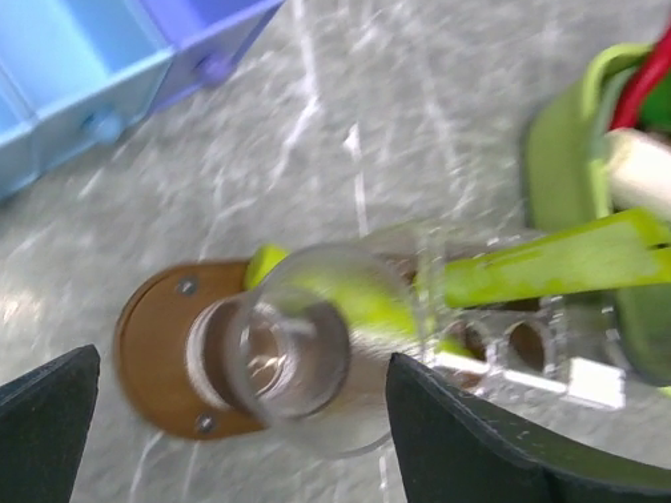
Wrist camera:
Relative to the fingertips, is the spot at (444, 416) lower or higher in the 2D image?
lower
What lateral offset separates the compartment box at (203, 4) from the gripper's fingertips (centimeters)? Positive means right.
-3.5
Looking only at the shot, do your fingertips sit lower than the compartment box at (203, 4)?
yes
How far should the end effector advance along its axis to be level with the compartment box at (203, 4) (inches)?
10.6
